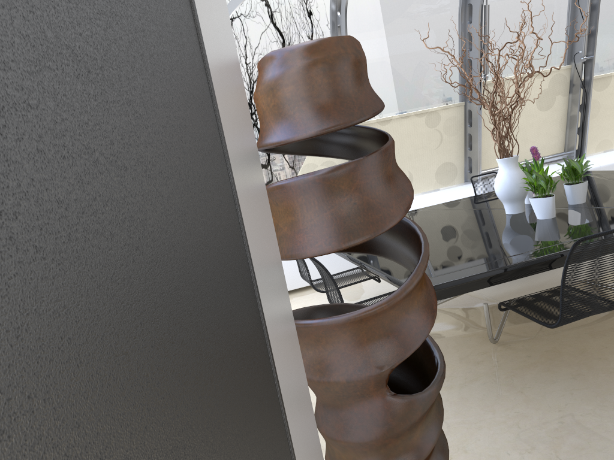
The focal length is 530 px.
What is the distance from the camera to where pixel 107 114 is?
0.26 metres

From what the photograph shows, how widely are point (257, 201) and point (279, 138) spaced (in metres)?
0.61

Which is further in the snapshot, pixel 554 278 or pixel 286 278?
pixel 286 278

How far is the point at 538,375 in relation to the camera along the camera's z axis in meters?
3.10

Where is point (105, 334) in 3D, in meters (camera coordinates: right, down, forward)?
(-0.08, 0.04, 0.22)

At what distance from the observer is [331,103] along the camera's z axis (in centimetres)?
140

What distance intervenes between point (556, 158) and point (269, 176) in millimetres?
3800

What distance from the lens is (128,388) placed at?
23 cm

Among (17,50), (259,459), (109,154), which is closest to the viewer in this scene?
(17,50)

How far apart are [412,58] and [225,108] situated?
19.1ft

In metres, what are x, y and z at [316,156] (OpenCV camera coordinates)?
(0.03, -0.25, 1.78)

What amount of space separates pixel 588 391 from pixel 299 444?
8.52 ft

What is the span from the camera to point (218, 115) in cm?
53

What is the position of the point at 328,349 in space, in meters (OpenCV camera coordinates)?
(0.06, 0.33, 1.48)

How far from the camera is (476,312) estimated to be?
4.29 metres

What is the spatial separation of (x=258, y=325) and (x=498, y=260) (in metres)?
2.57

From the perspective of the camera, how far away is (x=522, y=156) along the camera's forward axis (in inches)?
272

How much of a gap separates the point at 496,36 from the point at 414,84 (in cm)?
114

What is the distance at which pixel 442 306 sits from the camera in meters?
4.60

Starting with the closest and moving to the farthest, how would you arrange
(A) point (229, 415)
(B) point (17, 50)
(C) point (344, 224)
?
(B) point (17, 50) → (A) point (229, 415) → (C) point (344, 224)

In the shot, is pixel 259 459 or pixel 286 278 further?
pixel 286 278

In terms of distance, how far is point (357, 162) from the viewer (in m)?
1.39

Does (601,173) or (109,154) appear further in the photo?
(601,173)
